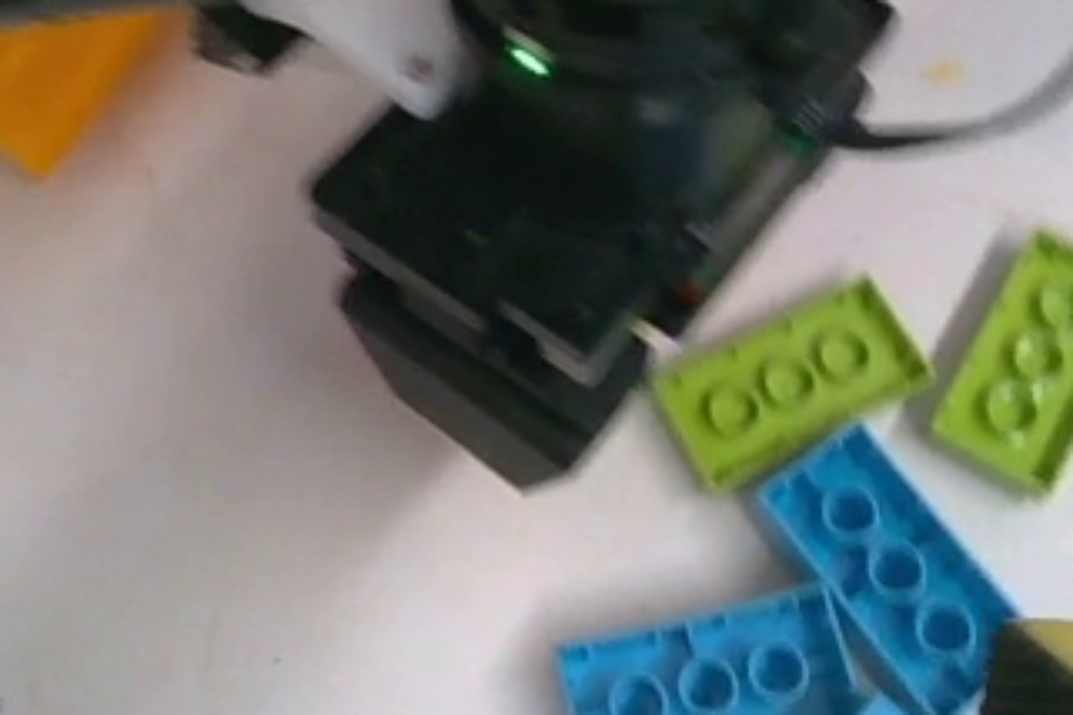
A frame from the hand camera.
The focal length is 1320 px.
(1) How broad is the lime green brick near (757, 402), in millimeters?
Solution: around 31 millimeters
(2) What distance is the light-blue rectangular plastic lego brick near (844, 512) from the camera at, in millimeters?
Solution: around 311 millimeters
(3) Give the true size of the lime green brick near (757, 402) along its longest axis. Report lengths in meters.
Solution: around 0.065 meters
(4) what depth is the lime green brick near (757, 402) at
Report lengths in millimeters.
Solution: around 327 millimeters
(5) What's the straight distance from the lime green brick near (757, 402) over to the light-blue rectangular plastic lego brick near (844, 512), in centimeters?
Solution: around 3.3 centimeters
